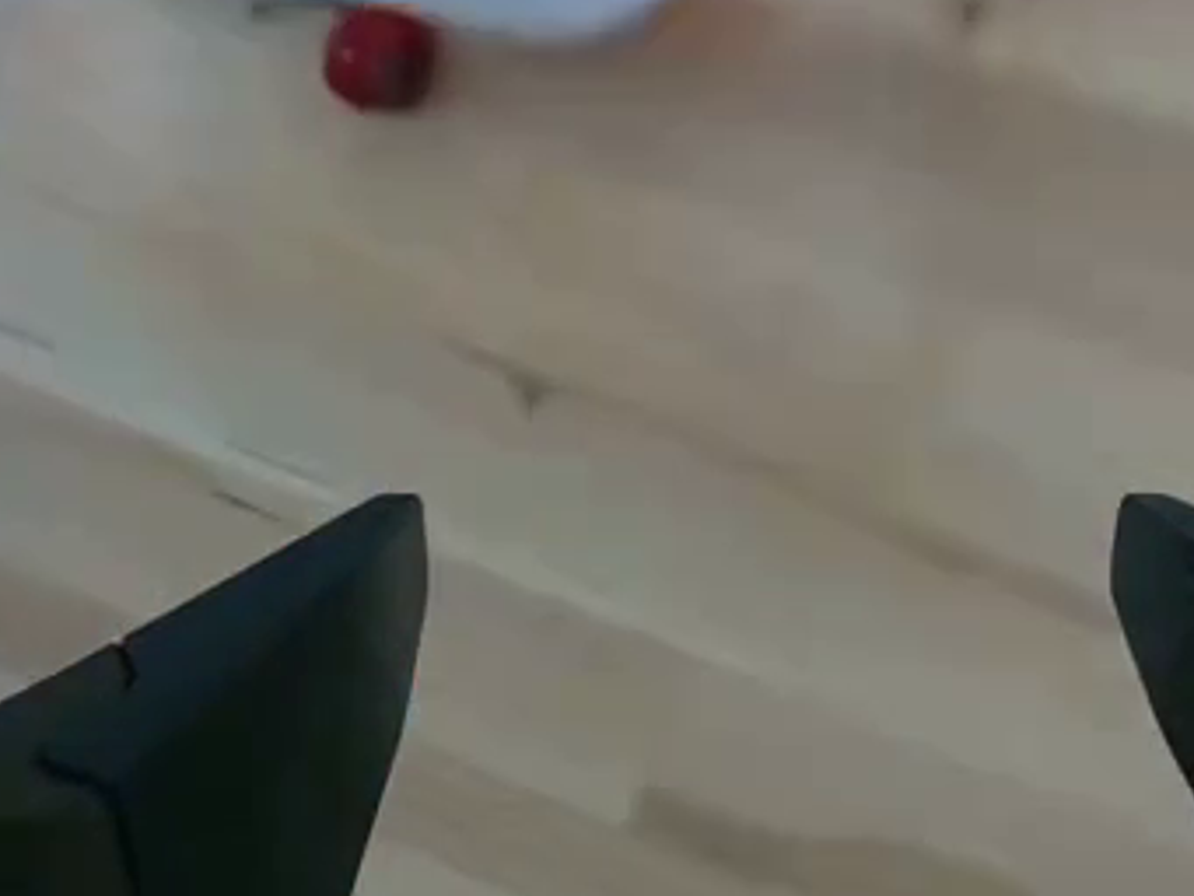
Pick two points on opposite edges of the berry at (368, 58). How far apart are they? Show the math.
True size ≈ 2.2 cm
Edge pixels: (328, 51), (435, 72)
Size in the image = √((435 − 328)² + (72 − 51)²) = 109 px
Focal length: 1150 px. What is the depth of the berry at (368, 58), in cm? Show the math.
Depth = focal length × true size ÷ size in the image = 1150 × 2.2 ÷ 109 = 23.2 cm
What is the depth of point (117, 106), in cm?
26.3
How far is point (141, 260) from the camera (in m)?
0.265
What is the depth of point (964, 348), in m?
0.227
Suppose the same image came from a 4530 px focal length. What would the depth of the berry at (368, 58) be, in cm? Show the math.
Depth = focal length × true size ÷ size in the image = 4530 × 2.2 ÷ 109 = 91.4 cm
